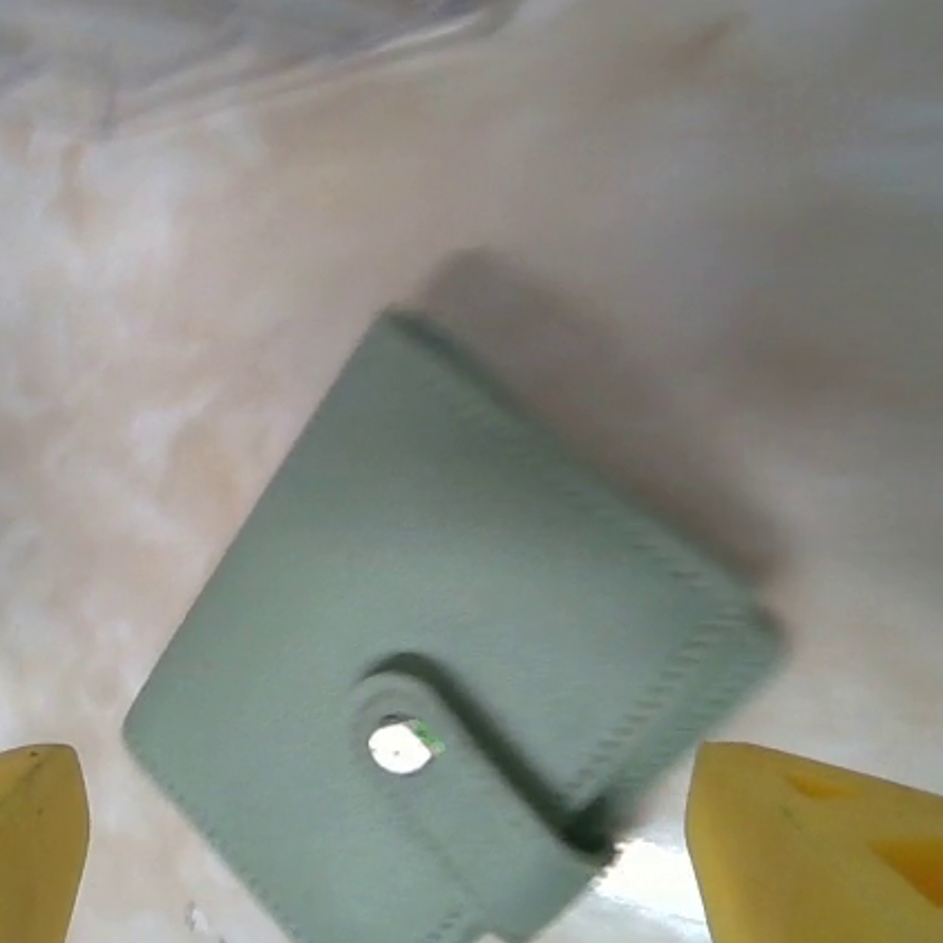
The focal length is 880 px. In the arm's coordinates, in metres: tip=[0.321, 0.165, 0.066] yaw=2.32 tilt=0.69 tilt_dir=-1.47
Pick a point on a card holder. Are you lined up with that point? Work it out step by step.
Card holder: pixel (452, 646)
Where the gripper would land, going straight down: (550, 677)
Error right in the picture: about -0.016 m
Error up in the picture: about 0.002 m
Picture right, in the arm's axes = (cos(yaw), sin(yaw)) = (cos(2.32), sin(2.32)) = (-0.681, 0.732)
Picture up, in the arm's axes = (-sin(yaw), cos(yaw)) = (-0.732, -0.681)
Move = error right * picture right + error up * picture up = -0.016 * (-0.681, 0.732) + 0.002 * (-0.732, -0.681) = (0.009, -0.013) m
Target = tip + move = (0.321, 0.165) + (0.009, -0.013) = (0.330, 0.152) m
Distance to move = sqrt(0.009^2 + (-0.013)^2) = 0.016 m
Lined up (within 0.02 m)? 0.016 < 0.02, so yes
